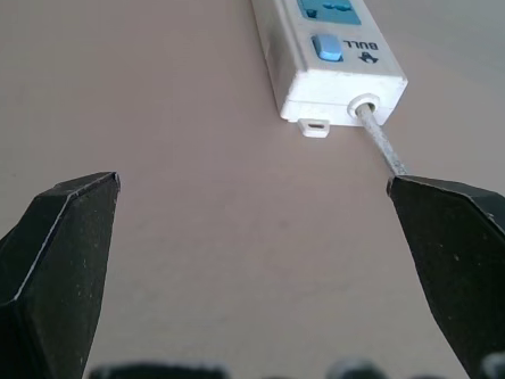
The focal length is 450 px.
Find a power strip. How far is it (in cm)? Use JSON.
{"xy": [330, 59], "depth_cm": 23.0}
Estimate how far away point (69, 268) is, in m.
0.07
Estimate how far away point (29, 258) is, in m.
0.06
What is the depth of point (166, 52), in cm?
27.0
